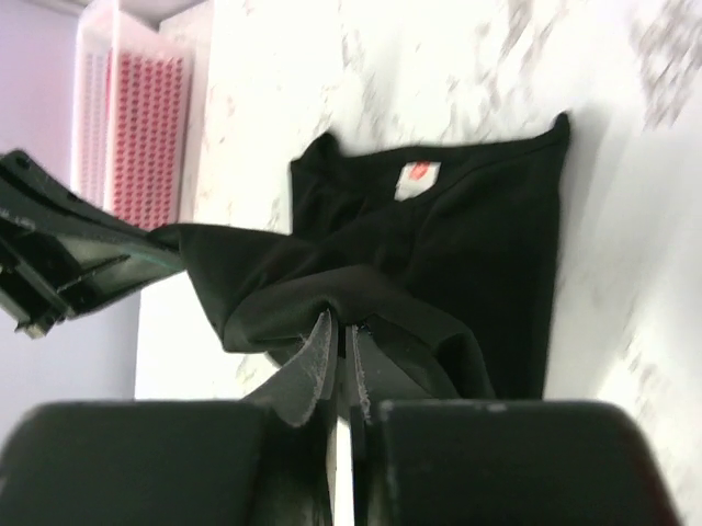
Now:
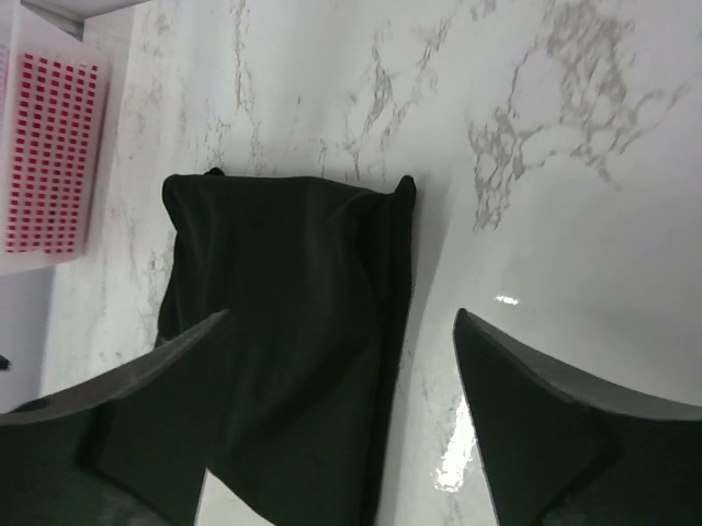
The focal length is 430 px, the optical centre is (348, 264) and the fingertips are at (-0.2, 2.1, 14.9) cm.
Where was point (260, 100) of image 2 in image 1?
[370, 56]
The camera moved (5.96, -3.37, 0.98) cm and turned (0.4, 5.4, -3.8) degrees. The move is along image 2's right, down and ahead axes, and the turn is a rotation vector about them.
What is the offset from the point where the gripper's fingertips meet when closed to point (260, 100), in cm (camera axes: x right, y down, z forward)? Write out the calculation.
Match in image 1: (370, 56)
Lens distortion: small
With the camera's turn undone = (370, 56) rotated by (-0.4, -5.4, 3.8) degrees = (343, 61)
Disparity in x = 343 - 260 = 83 px
Pixels from centre = 343 - 348 = -5 px
Depth = (focal length × move right - pixels from centre × move ahead) / disparity = (430 × 5.96 - (-5) × 0.98) / 83 = (2562.8 - (-4.9)) / 83 = 2567.7 / 83 = 30.9 cm
Right of the camera = (x - centre x) × depth / focal length = (260 - 348) × 30.9 / 430 = -6.3 cm
Down from the camera = (y - centre y) × depth / focal length = (100 - 264) × 30.9 / 430 = -11.8 cm
Offset = (right, down, depth) - fingertips = (-6.3, -11.8, 30.9) - (-0.2, 2.1, 14.9) = (-6.1, -13.9, 16.0) cm
Between the fingers? no
